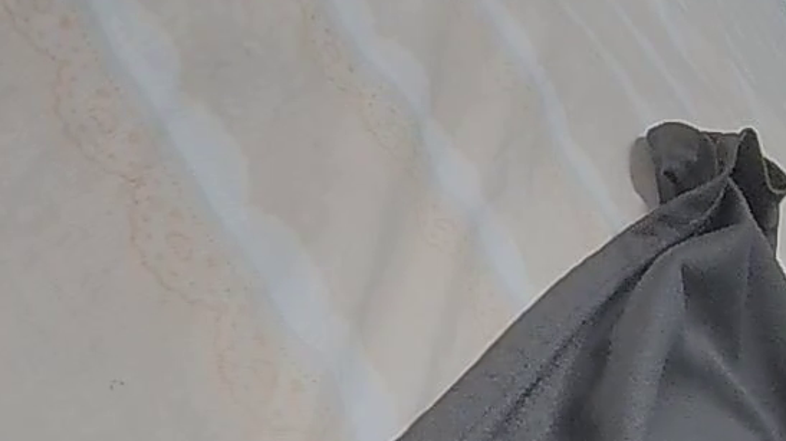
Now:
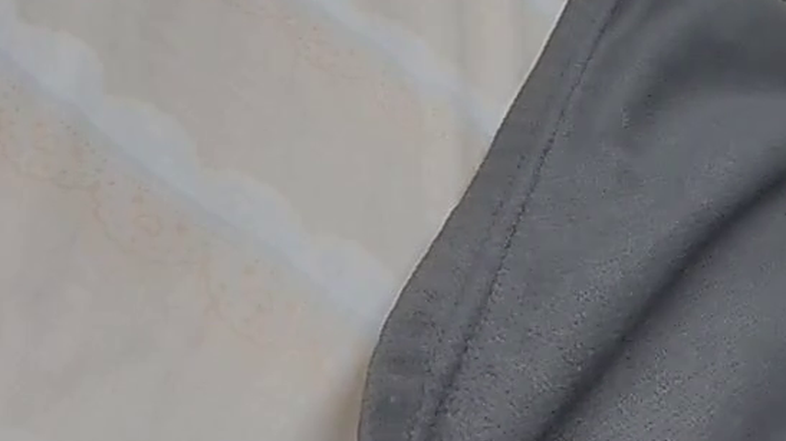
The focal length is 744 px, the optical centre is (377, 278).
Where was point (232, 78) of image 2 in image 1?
[13, 251]
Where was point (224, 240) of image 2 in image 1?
out of view
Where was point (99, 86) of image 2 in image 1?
out of view
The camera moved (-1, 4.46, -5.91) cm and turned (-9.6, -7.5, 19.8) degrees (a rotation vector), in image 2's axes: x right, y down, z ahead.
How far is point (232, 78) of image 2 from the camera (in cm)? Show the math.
Same point in image 1: (13, 251)
Lens distortion: too large to triangulate
Depth by eye ~ 18.3 cm
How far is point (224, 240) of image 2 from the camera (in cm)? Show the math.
Same point in image 1: out of view, so can't triangulate
Depth by eye ~ 16.0 cm
